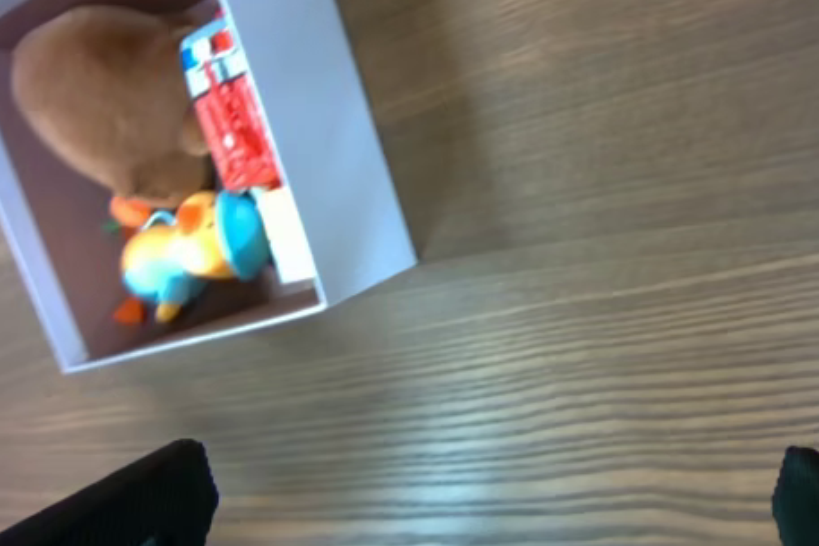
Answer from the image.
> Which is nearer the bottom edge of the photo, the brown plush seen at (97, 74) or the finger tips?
the finger tips
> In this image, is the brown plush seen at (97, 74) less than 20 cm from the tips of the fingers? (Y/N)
N
